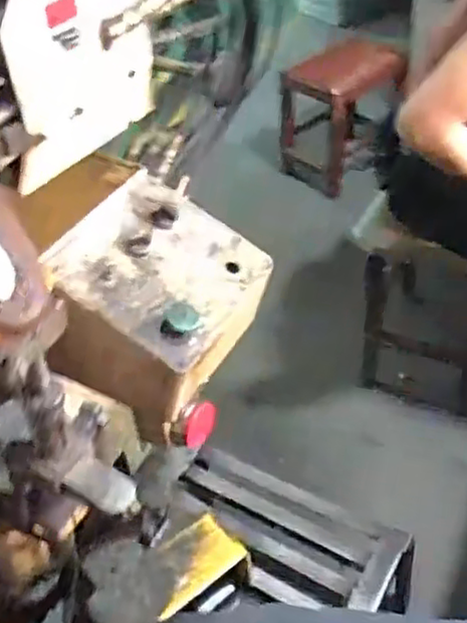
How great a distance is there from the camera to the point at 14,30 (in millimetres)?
626

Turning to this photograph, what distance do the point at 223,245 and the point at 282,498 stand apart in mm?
547

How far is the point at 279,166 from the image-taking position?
2.393 meters

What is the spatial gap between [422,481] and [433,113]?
85.7 centimetres

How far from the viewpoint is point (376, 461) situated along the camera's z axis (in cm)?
158.4

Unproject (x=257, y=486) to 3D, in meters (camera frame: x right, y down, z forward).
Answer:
(0.043, 0.315, 1.300)

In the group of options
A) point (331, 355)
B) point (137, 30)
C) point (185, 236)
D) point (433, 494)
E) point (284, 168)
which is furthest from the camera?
point (284, 168)

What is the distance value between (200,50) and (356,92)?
1628mm

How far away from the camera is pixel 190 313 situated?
85.0cm

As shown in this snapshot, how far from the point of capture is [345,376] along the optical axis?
2.047 meters

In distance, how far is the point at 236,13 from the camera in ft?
3.323

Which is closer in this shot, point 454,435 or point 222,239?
point 222,239

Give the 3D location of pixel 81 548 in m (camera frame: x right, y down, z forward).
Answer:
(-0.237, 0.368, 1.125)

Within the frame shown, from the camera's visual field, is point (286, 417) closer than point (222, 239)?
No

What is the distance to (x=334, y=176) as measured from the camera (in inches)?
92.31

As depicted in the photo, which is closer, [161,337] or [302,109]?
[161,337]

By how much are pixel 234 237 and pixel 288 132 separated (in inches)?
69.46

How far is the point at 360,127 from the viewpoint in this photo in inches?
103.76

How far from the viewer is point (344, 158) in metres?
2.311

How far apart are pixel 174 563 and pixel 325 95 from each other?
62.69 inches

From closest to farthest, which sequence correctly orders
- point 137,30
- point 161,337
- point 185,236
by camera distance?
point 137,30 < point 161,337 < point 185,236

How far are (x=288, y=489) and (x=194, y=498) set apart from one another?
0.171m

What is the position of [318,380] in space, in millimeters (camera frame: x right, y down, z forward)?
(242, 193, 2031)
